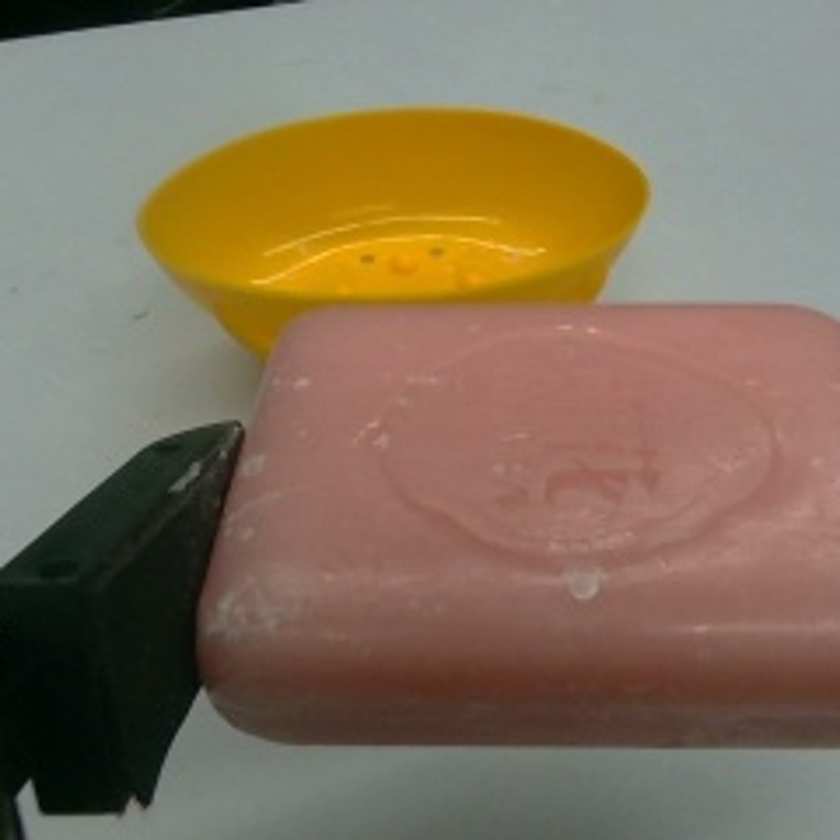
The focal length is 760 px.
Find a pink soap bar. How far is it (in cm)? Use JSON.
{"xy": [575, 540], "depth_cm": 7.4}
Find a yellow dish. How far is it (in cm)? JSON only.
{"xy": [411, 204], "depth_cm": 22.4}
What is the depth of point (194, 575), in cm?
7.7
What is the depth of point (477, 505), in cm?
7.7
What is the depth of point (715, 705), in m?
0.070
